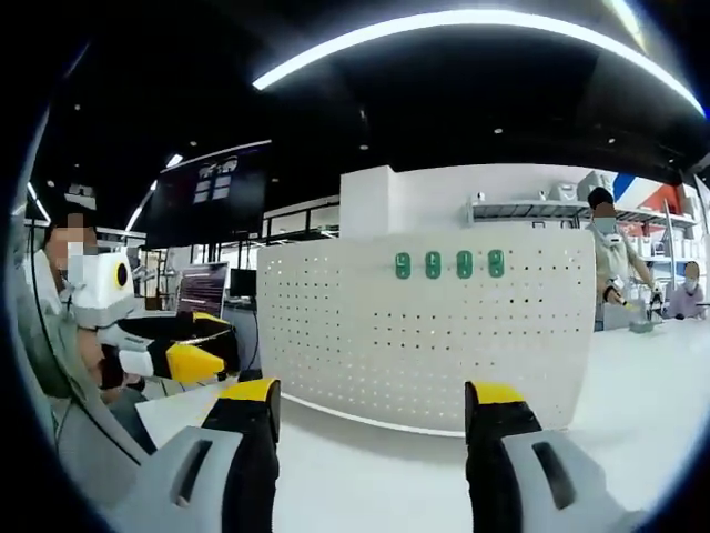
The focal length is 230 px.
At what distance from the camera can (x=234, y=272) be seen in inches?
102.73

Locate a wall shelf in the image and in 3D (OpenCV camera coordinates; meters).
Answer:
[533,207], at (1.769, -0.697, 1.974)

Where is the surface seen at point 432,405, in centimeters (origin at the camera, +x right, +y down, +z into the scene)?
(11.6, 23.6, 35.8)

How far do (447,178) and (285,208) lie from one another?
3.170 m

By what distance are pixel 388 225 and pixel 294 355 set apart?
2459 millimetres

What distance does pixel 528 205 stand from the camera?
1954 millimetres

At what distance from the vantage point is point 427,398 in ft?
1.191

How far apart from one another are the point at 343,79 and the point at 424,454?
2.494 meters

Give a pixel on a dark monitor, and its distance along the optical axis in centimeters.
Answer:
[205,204], 65.2 centimeters

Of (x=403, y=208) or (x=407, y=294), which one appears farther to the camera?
(x=403, y=208)

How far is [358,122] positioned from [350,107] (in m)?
0.254

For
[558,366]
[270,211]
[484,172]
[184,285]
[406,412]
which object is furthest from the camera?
[270,211]

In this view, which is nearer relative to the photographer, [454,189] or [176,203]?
[176,203]

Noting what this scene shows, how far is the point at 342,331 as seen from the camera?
435 mm

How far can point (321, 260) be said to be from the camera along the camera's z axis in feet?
1.504

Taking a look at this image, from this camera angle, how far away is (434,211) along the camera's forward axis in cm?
278.5

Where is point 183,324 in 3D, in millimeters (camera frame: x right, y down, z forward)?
(-199, 57, 194)

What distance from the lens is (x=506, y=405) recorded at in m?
0.075

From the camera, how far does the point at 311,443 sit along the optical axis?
12.84 inches
